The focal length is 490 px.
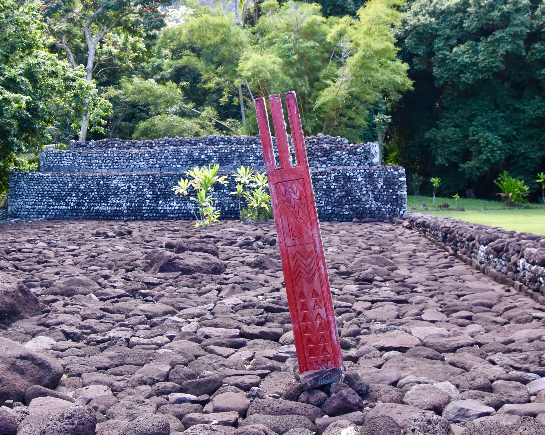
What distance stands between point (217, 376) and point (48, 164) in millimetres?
17921

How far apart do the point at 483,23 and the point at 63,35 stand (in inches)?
800

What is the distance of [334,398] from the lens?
2.96m

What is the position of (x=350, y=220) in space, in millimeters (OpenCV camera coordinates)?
(2382, 77, 14975)

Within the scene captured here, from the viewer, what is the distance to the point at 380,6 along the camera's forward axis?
21710mm

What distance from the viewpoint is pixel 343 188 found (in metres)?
15.0

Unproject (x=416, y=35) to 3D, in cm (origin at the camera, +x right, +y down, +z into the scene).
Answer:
(715, -906, 2433)

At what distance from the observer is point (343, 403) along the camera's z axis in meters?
2.92

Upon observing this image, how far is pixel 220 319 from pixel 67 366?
5.17ft

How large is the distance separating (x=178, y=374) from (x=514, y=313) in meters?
3.41

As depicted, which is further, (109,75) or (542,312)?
(109,75)

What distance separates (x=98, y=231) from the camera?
1193cm

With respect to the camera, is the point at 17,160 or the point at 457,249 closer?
the point at 457,249

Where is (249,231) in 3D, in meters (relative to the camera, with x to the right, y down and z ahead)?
(-0.52, 0.32, 11.30)

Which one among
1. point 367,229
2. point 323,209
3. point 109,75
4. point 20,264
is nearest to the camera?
point 20,264

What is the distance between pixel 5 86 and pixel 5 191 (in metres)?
6.22

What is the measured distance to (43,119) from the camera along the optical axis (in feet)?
50.1

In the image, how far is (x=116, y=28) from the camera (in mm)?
25962

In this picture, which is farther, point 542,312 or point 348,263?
point 348,263

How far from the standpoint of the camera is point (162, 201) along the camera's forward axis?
16098 mm

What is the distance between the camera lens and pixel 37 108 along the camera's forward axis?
14770 mm

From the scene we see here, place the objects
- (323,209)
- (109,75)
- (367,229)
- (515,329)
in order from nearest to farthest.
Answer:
(515,329)
(367,229)
(323,209)
(109,75)

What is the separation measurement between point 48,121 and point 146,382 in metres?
14.8
